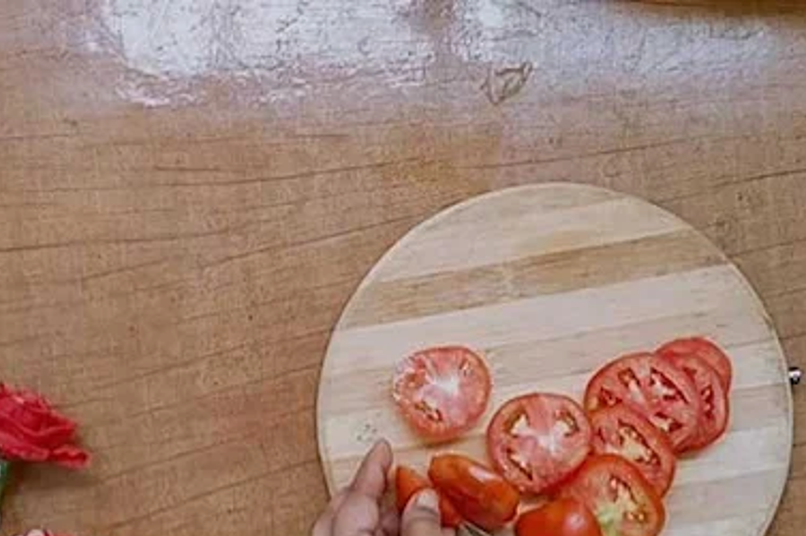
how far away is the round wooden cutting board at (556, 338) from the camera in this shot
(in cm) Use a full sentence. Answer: The depth of the round wooden cutting board at (556, 338) is 132.2 cm.
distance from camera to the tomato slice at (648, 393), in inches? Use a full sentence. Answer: The estimated depth of the tomato slice at (648, 393) from the camera is 51.1 in.
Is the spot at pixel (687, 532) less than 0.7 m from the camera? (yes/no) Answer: no
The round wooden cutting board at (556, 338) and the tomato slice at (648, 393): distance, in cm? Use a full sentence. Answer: The vector from the round wooden cutting board at (556, 338) to the tomato slice at (648, 393) has a length of 6.1 cm.
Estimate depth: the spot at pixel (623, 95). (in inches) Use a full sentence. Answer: In camera coordinates, the spot at pixel (623, 95) has a depth of 53.9 in.
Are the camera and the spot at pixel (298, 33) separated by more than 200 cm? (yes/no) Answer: no
